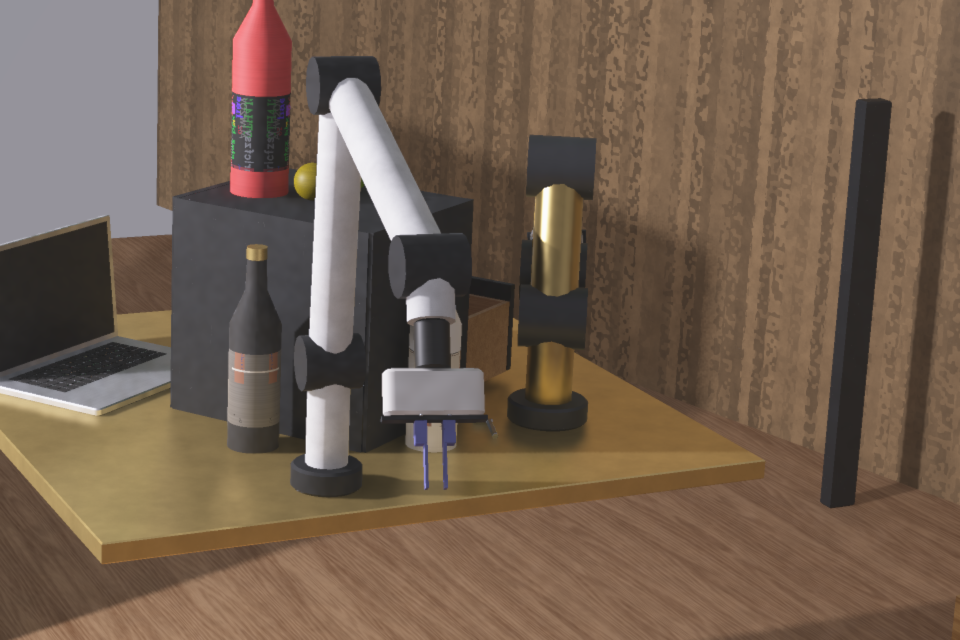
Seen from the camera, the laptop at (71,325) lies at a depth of 3.8 m.
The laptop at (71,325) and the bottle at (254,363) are 0.6 m apart.
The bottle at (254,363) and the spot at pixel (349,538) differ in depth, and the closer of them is the bottle at (254,363).
